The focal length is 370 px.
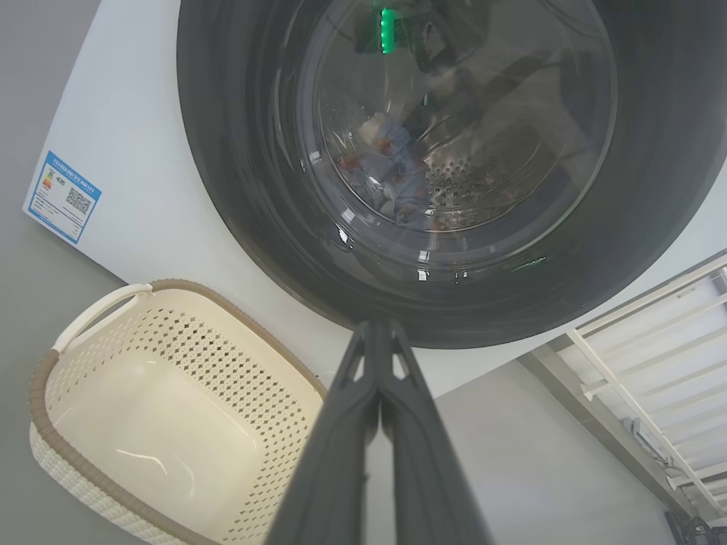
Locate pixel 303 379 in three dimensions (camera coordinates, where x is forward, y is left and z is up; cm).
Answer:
(49.6, 7.9, -14.3)

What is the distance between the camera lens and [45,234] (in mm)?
509

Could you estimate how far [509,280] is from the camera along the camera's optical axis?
1.307ft

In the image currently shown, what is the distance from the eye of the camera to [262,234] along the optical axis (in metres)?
0.401

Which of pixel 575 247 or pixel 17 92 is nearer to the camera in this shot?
pixel 575 247

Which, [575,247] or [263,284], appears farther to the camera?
[263,284]

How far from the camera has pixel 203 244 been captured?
465 mm

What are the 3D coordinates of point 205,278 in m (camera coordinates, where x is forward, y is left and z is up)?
(0.499, 0.207, -0.009)

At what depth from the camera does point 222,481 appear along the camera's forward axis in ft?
1.584

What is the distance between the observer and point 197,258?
18.86 inches

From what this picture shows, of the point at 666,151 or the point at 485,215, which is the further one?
the point at 485,215

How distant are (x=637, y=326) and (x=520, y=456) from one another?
0.754 metres

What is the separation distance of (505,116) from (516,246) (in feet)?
0.447

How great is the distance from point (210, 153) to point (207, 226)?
0.372 ft

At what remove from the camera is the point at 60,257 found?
50.4cm

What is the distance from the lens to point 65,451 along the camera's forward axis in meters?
0.285

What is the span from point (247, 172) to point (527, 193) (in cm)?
29.1

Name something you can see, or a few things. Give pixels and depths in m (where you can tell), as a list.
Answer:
- clothes (389,169)
- white railing (722,318): 1.272 m
